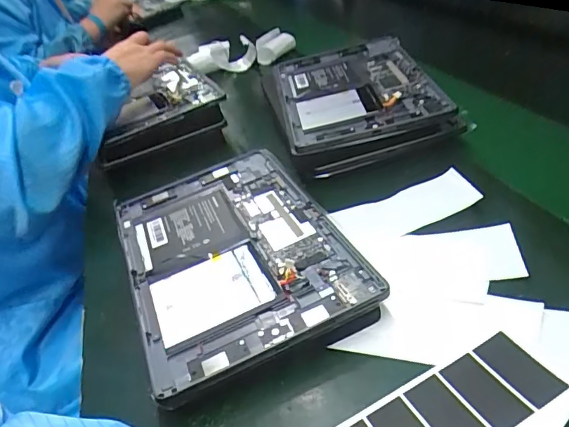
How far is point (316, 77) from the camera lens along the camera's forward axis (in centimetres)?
60.9

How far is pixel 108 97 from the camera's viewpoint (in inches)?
21.60

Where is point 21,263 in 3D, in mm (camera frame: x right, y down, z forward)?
(-356, 68, 643)

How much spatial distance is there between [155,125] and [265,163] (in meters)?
0.192

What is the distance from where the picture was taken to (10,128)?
49.2 centimetres

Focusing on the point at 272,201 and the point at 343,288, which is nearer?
the point at 343,288

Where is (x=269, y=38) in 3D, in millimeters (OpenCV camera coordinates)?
(-27, -314, 850)

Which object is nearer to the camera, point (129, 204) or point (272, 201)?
point (272, 201)

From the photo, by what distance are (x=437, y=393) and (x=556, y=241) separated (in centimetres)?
15.9

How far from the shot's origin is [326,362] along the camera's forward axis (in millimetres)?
315

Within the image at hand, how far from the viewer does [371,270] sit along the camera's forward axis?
338 millimetres

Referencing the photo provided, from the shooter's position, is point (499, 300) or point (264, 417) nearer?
point (264, 417)

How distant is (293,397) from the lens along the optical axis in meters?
0.308

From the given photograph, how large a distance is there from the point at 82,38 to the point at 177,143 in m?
0.872

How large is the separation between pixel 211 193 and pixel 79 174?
0.224 meters

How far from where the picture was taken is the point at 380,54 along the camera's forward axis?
0.624 metres

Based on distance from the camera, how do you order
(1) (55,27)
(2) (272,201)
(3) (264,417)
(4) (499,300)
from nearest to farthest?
(3) (264,417)
(4) (499,300)
(2) (272,201)
(1) (55,27)

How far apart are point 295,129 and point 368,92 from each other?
9.5cm

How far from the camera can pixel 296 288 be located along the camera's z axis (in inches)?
13.58

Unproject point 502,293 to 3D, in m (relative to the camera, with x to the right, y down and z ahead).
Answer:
(0.153, 0.056, 0.333)

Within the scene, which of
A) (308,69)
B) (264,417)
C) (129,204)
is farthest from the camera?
(308,69)

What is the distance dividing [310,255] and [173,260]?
0.380ft

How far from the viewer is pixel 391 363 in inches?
12.11
